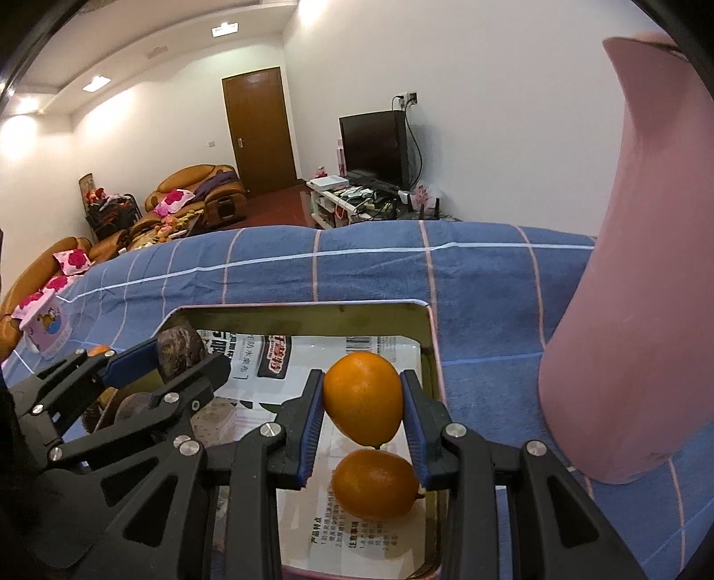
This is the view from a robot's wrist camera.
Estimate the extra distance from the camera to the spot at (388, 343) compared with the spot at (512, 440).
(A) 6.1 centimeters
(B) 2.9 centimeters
A
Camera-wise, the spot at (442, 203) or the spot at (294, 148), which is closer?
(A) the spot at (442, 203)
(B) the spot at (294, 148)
A
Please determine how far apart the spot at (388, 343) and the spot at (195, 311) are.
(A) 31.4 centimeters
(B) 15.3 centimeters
B
